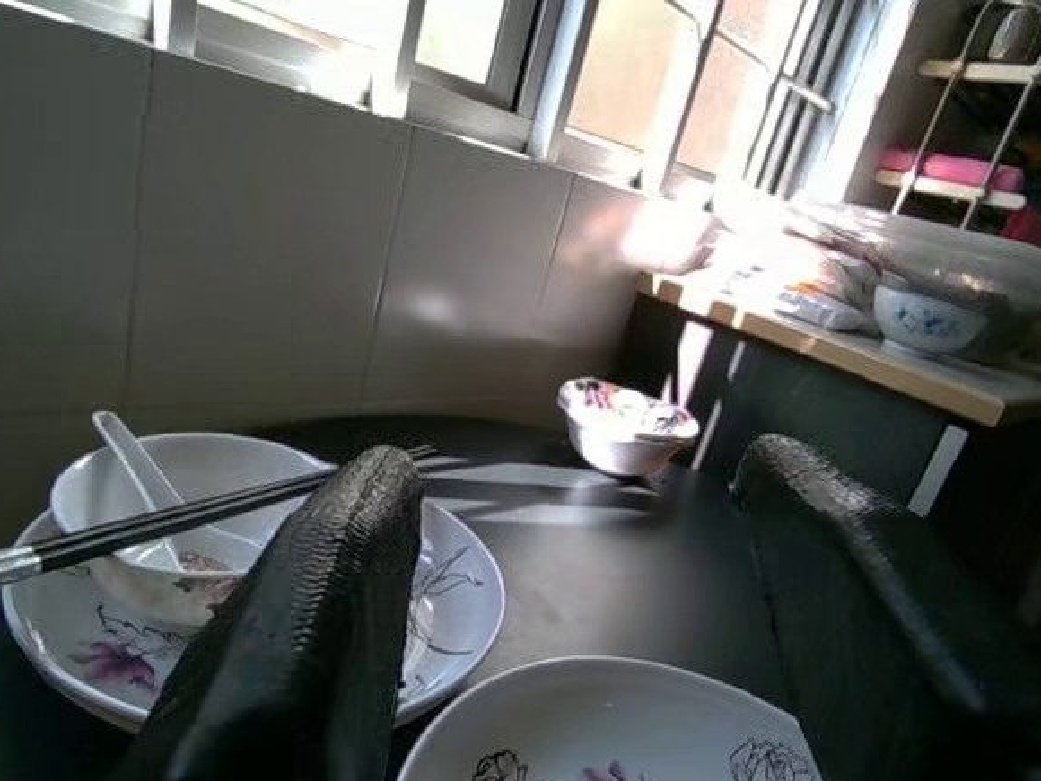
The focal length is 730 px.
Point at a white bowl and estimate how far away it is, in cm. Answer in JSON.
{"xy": [921, 324], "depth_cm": 75.4}
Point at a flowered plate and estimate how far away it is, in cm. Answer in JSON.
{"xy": [569, 758], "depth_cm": 28.5}
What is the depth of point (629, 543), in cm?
54.0
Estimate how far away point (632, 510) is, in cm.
60.2
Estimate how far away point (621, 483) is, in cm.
66.1
